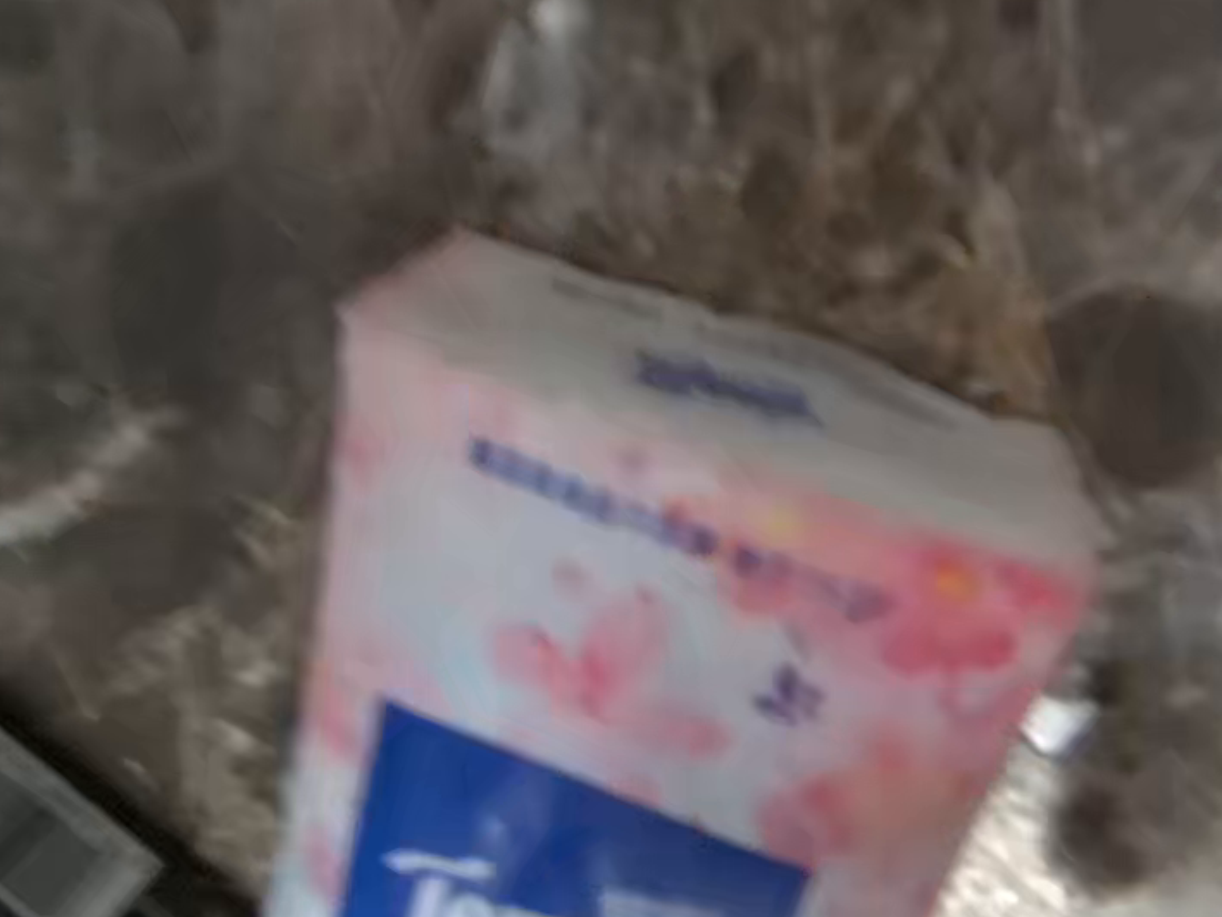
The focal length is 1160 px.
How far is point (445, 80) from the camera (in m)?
0.101
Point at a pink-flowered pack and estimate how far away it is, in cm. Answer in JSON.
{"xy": [704, 597], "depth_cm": 8.1}
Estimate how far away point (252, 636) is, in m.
0.127
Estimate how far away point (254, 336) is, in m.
0.115
